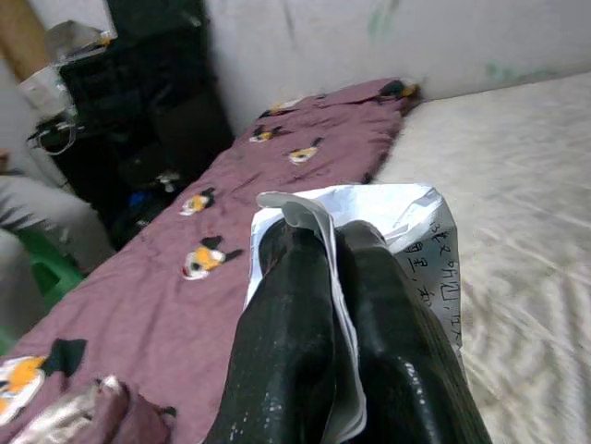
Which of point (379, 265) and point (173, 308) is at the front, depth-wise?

Point (379, 265).

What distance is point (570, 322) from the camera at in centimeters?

43.0 cm.

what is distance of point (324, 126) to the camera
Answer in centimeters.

118.2 cm.

